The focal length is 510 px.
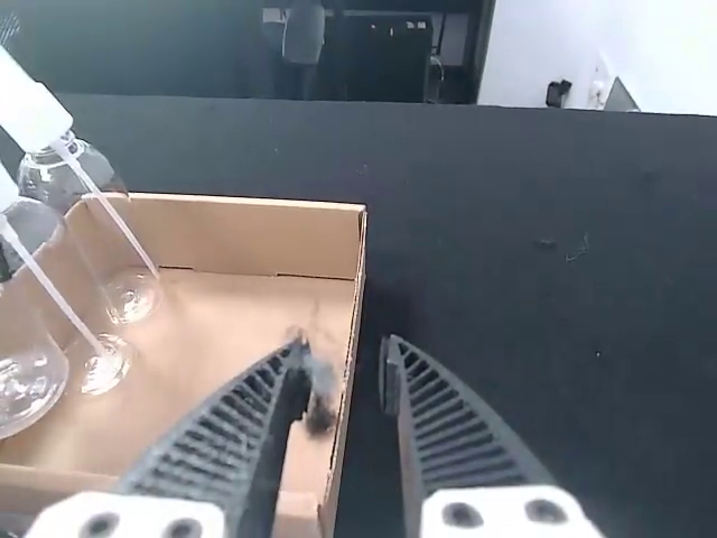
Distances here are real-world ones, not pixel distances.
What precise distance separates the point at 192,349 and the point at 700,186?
12.78 inches

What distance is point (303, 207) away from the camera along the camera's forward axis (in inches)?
10.63

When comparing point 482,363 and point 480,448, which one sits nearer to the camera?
point 480,448

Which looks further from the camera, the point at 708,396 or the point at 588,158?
the point at 588,158

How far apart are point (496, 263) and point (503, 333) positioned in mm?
47

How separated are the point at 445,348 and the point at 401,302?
1.40 inches

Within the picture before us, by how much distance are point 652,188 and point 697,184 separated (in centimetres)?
3.0

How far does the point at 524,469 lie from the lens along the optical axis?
0.283 ft

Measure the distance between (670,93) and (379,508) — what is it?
0.958m

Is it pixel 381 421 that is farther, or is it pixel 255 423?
pixel 381 421

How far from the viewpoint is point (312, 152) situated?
1.214 feet

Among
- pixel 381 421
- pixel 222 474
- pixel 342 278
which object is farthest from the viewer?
pixel 342 278

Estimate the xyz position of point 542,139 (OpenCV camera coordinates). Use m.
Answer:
(0.138, -0.090, 0.368)

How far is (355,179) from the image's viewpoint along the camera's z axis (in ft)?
1.133

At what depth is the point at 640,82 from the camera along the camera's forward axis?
39.76 inches

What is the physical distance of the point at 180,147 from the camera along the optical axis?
38.3cm

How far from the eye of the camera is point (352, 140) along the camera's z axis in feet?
1.241

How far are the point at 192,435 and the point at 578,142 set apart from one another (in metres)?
0.349

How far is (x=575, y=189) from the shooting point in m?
0.326

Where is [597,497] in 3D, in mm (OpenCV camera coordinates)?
(98, 93, 202)

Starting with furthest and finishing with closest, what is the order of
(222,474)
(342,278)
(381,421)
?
(342,278)
(381,421)
(222,474)

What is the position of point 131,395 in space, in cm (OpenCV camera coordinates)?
(-11.1, 6.6, 25.7)

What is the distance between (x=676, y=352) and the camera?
0.243 metres
